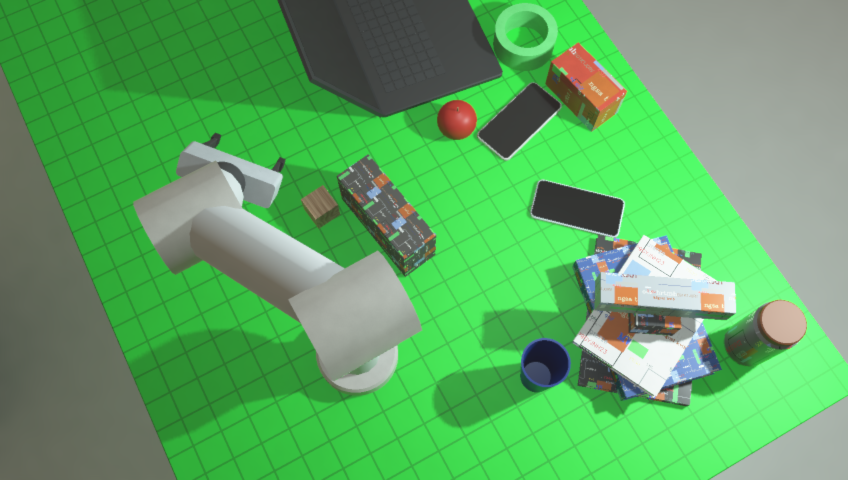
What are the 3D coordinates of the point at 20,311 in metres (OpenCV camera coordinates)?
(-1.001, 0.177, 2.034)

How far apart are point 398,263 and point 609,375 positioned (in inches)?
14.47

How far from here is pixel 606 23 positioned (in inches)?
91.54

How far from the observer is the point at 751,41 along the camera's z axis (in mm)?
2305

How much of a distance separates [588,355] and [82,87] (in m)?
0.98

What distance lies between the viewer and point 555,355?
1.21m

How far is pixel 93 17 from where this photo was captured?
148.9cm

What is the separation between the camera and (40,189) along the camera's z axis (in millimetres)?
2147

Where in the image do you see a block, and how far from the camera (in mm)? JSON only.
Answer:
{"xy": [320, 206], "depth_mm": 1315}

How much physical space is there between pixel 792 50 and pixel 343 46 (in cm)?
148.4

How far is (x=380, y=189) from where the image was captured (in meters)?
1.27

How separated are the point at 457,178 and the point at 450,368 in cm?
32.2

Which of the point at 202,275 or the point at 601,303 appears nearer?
the point at 601,303

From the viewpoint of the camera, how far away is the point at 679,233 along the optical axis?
1.35 meters

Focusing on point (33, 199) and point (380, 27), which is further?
point (33, 199)

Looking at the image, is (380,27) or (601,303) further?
(380,27)

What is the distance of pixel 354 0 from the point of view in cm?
148.6

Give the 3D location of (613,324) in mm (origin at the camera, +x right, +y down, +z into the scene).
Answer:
(284, 127, 1229)
